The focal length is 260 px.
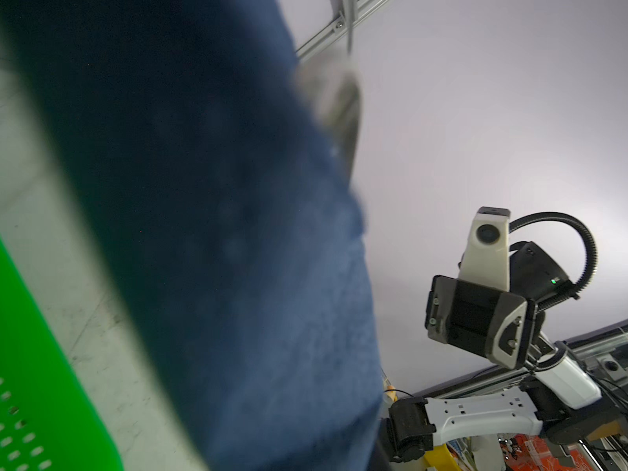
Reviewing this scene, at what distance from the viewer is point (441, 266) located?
29.62 inches

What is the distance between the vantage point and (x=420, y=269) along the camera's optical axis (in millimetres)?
768

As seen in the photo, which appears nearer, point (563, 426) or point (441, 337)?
point (441, 337)

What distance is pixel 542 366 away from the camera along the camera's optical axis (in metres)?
0.375

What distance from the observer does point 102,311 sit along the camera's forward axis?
0.261 metres

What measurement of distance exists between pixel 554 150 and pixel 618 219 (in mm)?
232

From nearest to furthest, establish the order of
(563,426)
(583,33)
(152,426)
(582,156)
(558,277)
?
(152,426), (558,277), (563,426), (583,33), (582,156)

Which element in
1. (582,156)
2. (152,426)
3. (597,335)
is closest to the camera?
(152,426)

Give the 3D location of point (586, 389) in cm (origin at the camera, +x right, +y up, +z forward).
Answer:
(42.5, -22.4, 39.3)

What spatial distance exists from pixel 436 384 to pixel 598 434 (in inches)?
19.39

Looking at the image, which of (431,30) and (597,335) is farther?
(597,335)

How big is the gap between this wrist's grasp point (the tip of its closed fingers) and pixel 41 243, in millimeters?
287

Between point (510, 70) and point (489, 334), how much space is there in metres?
0.642

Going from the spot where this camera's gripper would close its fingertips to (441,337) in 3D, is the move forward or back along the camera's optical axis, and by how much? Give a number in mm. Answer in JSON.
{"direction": "forward", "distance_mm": 182}

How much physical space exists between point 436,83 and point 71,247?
739mm

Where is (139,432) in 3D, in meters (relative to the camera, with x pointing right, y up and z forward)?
(-0.153, -0.163, 0.244)

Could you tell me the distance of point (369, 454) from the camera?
0.203 feet

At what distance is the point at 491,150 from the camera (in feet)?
2.111

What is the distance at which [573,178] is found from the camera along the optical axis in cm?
61.8

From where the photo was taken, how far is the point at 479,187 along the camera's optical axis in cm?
67.3

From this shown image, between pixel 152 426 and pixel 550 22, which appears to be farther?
pixel 550 22

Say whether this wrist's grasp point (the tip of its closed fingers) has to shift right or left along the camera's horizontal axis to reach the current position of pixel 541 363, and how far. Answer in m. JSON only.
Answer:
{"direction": "right", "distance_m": 0.331}

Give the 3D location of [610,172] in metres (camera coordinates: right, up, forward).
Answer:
(0.710, 0.140, 0.597)

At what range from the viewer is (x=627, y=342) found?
67.3 cm

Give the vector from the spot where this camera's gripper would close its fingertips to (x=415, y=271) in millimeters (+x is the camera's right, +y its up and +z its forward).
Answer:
(296, -50, 677)

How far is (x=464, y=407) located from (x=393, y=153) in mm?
556

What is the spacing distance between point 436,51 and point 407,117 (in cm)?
14.8
